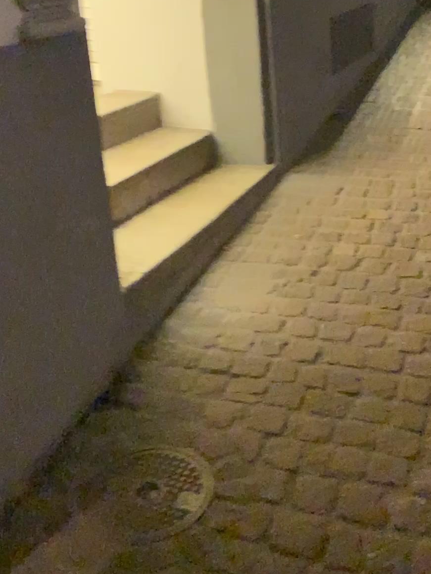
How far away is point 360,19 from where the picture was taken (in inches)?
177

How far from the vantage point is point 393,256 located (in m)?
2.71

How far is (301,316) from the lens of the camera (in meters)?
2.43

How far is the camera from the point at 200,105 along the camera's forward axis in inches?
136

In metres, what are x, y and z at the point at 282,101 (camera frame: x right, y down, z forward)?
(0.29, -0.82, 3.41)

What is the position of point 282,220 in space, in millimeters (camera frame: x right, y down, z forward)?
(260, -262, 3047)

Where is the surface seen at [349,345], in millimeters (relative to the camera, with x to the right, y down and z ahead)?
(385, 169, 2273)

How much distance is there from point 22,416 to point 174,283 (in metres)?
0.85

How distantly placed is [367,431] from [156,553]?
597 millimetres

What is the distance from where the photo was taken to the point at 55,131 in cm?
185

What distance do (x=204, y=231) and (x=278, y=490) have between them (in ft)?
3.96

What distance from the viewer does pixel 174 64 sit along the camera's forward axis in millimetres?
3492

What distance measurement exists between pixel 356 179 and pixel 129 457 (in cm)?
184

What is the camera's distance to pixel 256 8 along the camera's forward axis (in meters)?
3.19

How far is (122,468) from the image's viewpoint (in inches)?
75.0

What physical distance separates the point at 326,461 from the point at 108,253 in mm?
790

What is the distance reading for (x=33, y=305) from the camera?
1839mm
